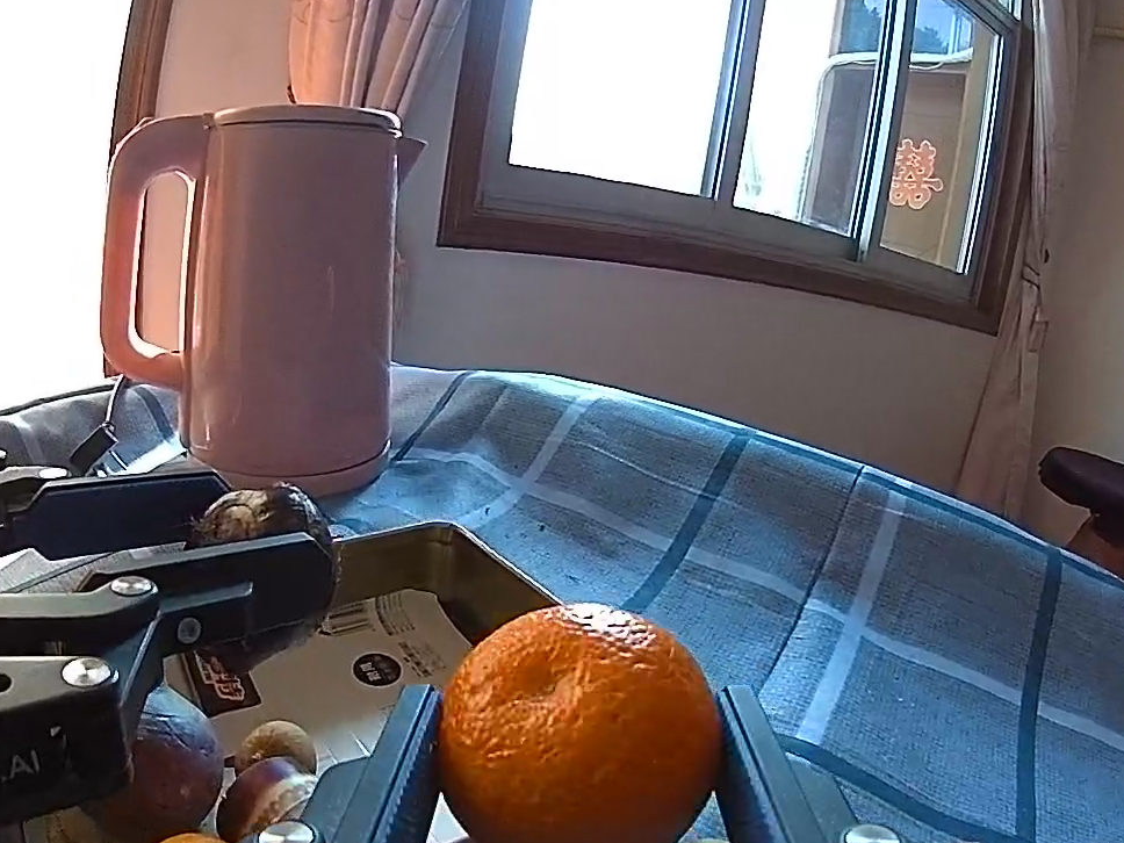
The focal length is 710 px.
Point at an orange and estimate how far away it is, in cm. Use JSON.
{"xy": [582, 737], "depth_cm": 9.7}
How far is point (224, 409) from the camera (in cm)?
38.4
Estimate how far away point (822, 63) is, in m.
1.420
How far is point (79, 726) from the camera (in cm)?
7.5
